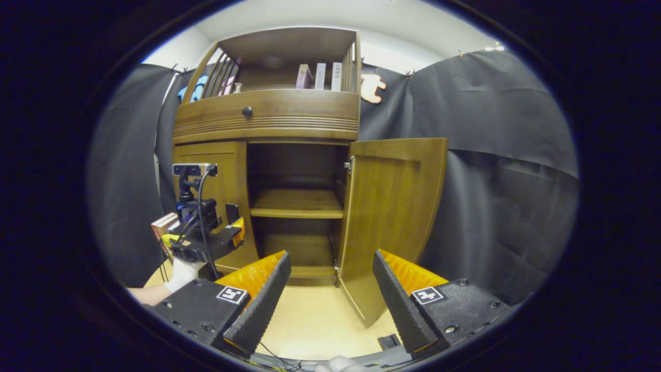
Which lies at the greater depth: the bare shelf located at (297, 203) or the round knob located at (248, 111)?

The bare shelf

how far the surface at (408, 167) from the surface at (347, 187)

23.5 cm

distance camera the surface at (408, 167)

21.1 cm

Determine whether the surface at (363, 244) is positioned at a distance of less than 76 cm from the camera. Write 1 for yes and 0 for no.

1

Does the surface at (243, 211) lie beyond 20 cm of the camera? Write 1 for yes and 0 for no.

1

